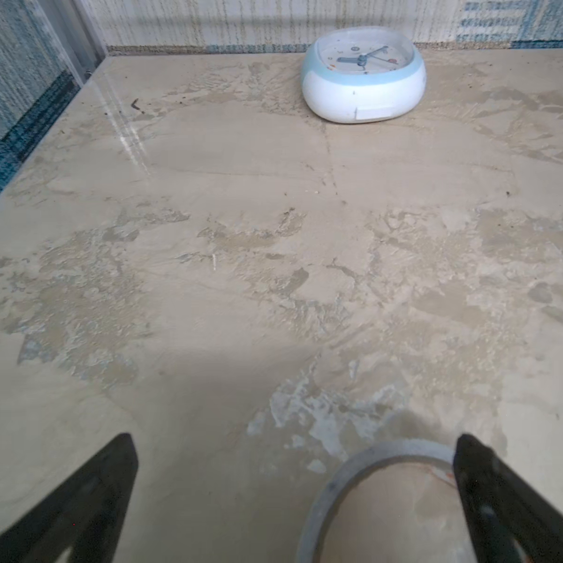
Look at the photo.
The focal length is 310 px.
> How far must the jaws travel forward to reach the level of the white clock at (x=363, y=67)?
24.8 cm along the approach axis.
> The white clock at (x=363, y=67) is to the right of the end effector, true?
yes
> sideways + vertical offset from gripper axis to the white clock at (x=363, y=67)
It's 5.6 cm to the right and 11.4 cm up.
